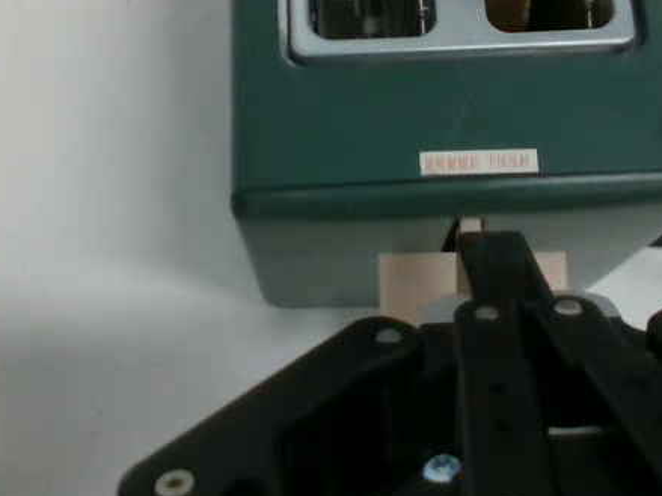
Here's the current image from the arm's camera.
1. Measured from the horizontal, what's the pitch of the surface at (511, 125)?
~2 degrees
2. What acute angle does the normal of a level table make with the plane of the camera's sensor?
~76 degrees
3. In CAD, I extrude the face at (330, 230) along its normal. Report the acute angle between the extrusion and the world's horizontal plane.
~0 degrees
